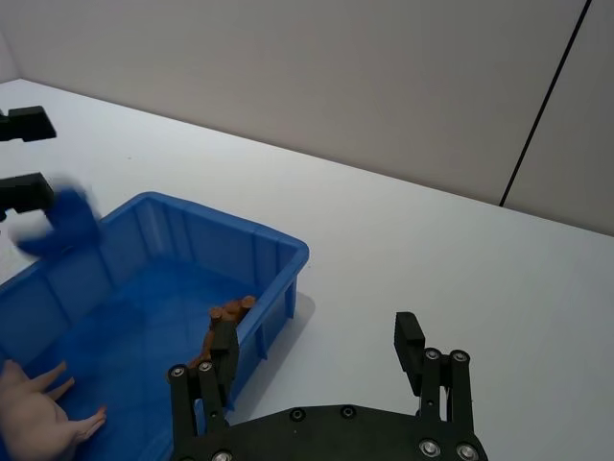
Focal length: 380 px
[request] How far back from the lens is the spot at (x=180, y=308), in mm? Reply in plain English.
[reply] Measured from the camera, the spot at (x=180, y=308) is 340 millimeters away.
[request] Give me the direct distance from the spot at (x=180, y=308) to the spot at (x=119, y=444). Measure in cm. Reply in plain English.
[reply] Taking depth into account, the spot at (x=180, y=308) and the spot at (x=119, y=444) are 11.6 centimeters apart.
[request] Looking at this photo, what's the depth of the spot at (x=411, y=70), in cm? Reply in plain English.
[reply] The distance from the camera to the spot at (x=411, y=70) is 45.7 centimeters.
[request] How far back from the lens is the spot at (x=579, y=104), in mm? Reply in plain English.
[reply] From the lens, the spot at (x=579, y=104) is about 398 millimeters away.
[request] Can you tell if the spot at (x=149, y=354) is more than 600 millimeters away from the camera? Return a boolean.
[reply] false
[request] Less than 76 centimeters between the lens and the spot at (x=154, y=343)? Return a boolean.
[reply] true
